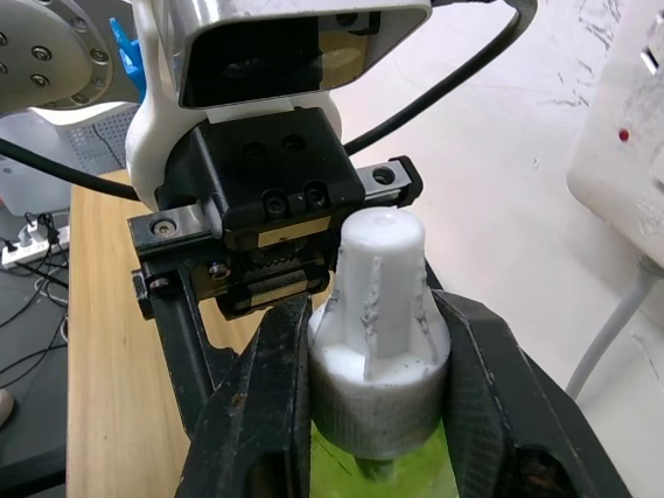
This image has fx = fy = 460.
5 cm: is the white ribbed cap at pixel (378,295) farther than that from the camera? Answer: Yes.
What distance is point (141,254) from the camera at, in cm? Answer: 11.6
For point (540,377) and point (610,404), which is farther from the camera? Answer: point (610,404)
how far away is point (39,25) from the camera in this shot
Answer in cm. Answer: 16.3
